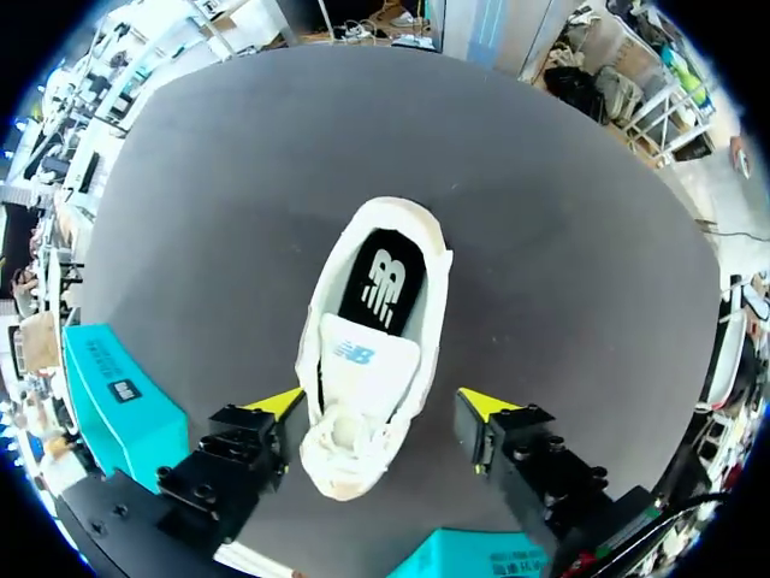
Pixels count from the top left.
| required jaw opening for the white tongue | 2 in |
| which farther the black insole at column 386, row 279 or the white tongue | the black insole |
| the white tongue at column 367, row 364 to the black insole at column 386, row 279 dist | 3 in |
